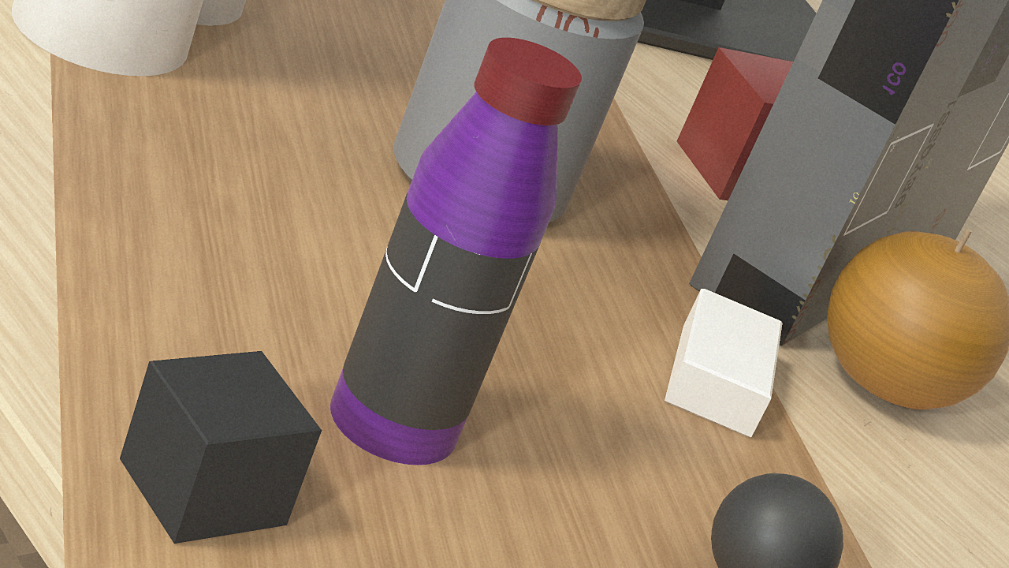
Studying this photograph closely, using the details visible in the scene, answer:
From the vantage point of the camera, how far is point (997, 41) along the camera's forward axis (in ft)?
2.475

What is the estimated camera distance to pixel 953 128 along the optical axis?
2.552ft

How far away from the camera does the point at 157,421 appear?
52.5 cm

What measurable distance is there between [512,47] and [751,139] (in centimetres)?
31.4

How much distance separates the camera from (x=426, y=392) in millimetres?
578

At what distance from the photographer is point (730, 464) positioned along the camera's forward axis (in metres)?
0.662

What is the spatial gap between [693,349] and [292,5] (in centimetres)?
30.4

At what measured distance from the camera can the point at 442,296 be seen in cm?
56.0

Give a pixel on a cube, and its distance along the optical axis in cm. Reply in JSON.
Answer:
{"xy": [218, 445], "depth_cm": 50.7}

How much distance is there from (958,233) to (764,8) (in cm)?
23.7

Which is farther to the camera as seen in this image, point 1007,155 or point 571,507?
point 1007,155

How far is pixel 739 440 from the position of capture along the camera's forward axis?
0.678 meters

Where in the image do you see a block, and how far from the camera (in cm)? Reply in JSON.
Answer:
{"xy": [725, 363], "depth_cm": 68.1}

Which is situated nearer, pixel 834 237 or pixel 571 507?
pixel 571 507

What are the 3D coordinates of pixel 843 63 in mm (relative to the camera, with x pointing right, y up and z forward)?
(132, 86, 706)

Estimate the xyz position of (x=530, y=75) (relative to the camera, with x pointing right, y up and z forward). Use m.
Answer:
(0.008, 0.062, 0.535)

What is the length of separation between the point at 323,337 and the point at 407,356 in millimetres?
75

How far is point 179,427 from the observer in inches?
20.29

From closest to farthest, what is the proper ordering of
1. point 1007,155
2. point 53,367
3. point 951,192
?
point 53,367 → point 951,192 → point 1007,155
